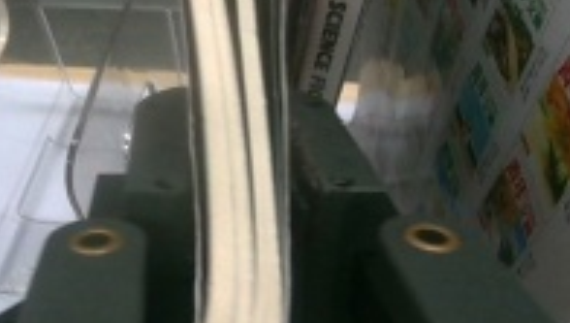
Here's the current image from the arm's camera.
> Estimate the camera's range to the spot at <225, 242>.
The distance between the lens and the spot at <225, 242> is 7.1 centimeters.
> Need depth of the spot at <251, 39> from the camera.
The depth of the spot at <251, 39> is 7.1 centimeters.
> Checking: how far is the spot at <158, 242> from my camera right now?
The spot at <158, 242> sits 7.6 centimeters from the camera.
